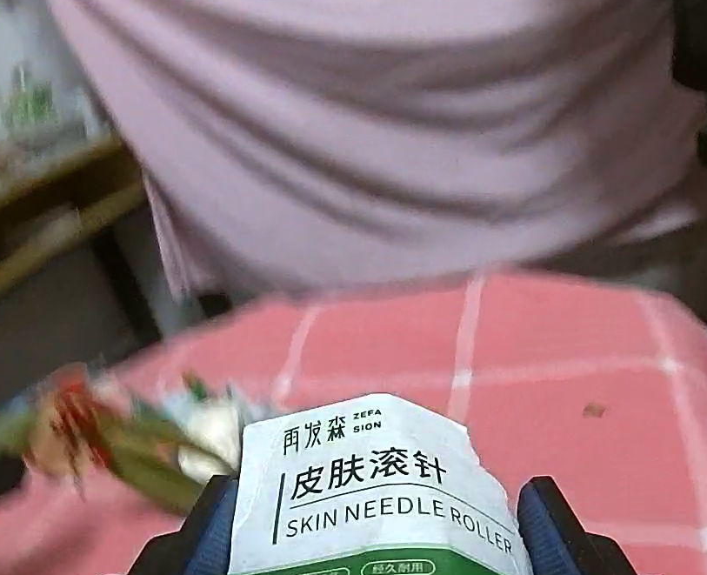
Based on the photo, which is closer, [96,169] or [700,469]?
[700,469]

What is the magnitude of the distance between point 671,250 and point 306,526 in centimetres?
109.9

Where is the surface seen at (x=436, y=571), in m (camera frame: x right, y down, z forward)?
(0.013, 0.044, 0.074)

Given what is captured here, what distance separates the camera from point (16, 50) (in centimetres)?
116.3

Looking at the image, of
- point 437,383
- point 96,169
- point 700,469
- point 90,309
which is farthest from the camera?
point 90,309

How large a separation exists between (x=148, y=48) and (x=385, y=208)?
2.006 feet

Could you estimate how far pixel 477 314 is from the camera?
29.7 centimetres

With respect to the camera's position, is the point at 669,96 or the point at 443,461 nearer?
the point at 443,461

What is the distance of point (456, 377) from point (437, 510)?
0.174 meters

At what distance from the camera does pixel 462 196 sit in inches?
38.34

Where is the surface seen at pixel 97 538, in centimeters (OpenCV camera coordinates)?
(-12.2, 11.4, 21.0)

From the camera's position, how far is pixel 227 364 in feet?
1.109

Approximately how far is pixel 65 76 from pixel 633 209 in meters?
1.351

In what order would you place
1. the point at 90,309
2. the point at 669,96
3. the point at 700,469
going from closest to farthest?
1. the point at 700,469
2. the point at 669,96
3. the point at 90,309

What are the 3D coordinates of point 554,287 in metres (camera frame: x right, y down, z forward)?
(0.119, -0.002, 0.302)

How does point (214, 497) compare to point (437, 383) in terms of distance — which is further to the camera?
point (437, 383)

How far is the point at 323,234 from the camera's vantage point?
1078 mm

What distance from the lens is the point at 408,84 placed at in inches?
36.02

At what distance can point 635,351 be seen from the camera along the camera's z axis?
9.19 inches

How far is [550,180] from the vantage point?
0.922 metres

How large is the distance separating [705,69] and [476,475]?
67.9 cm

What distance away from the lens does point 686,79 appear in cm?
57.1

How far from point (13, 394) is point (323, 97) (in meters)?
0.969
